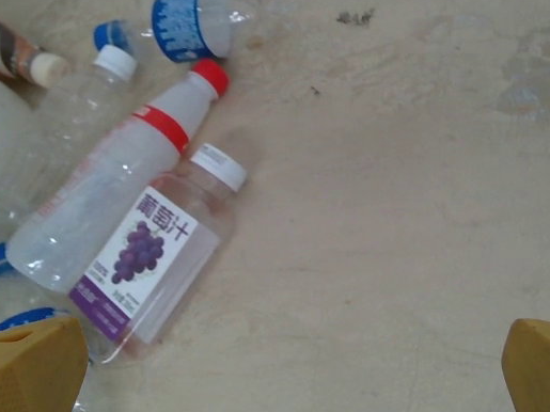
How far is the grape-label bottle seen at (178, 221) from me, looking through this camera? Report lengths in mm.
277 millimeters
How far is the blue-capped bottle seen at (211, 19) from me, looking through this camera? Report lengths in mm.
324 millimeters
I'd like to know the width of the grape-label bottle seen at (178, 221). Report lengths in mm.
64 millimeters
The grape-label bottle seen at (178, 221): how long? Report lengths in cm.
13.9 centimeters
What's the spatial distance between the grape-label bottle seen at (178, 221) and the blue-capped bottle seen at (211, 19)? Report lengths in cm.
16.0 centimeters
